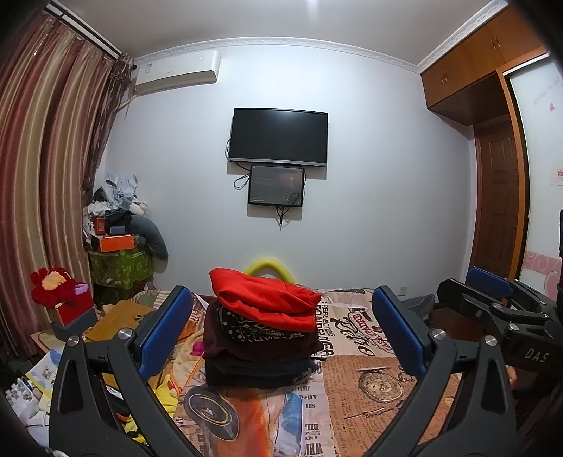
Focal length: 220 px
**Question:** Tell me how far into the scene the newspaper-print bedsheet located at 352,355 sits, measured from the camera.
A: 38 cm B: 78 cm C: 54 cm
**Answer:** C

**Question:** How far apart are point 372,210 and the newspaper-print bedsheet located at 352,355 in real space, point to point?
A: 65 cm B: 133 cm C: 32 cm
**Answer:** B

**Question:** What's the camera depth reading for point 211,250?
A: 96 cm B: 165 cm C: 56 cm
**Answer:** B

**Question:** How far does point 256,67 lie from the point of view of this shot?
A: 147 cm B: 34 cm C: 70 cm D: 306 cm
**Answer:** A

